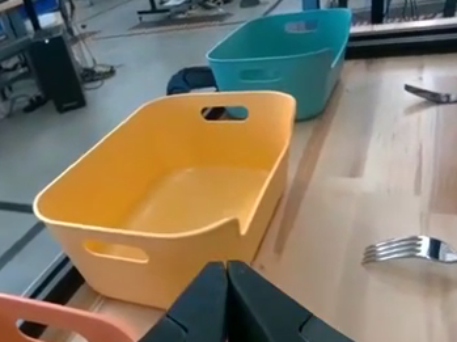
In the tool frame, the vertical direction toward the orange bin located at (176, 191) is down.
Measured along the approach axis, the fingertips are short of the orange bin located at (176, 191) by 28.7 centimetres.
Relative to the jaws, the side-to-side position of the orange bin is 2.5 centimetres to the left.
